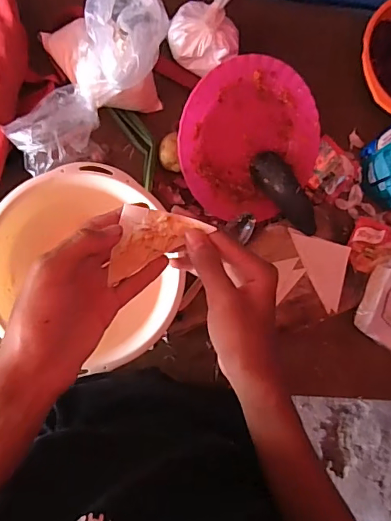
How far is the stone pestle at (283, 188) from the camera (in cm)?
66.2
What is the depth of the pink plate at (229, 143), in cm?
65.1
